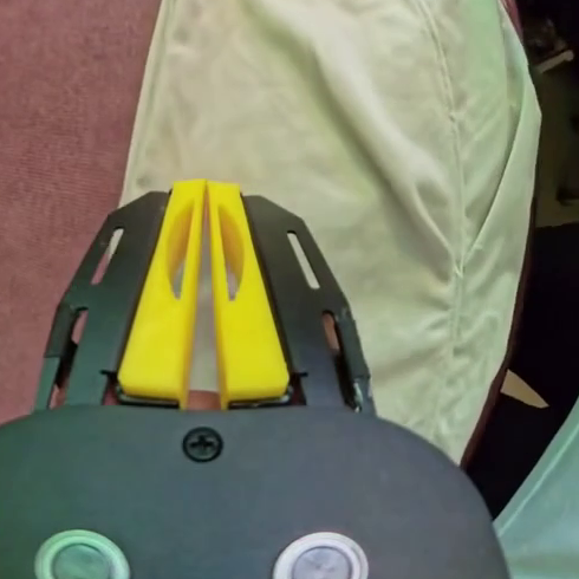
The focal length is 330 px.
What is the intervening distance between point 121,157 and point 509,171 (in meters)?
0.227

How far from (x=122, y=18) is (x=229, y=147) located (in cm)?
11.4

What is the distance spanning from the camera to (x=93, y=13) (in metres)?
0.134

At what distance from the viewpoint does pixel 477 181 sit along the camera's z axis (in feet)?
0.564

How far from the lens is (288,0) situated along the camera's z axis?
0.460ft

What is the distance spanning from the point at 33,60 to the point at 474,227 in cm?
30.2

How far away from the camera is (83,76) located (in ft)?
0.472

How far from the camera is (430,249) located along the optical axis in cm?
17.7

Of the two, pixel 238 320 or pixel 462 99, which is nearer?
pixel 238 320

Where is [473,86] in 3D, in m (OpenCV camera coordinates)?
(0.116, -0.106, 0.159)

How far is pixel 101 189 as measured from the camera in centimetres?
16.0

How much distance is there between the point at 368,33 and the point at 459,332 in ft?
0.581

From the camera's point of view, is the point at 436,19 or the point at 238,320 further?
the point at 436,19

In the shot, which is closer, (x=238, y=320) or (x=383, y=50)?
(x=238, y=320)

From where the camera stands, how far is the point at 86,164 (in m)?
0.156

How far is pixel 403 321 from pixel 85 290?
0.517 feet

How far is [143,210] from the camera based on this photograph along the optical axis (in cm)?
9.3

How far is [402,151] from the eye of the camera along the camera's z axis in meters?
0.162

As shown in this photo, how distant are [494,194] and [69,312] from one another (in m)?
0.210

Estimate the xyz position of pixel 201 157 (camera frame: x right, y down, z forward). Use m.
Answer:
(-0.045, -0.067, 0.158)

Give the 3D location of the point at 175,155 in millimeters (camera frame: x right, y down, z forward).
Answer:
(-59, -69, 157)
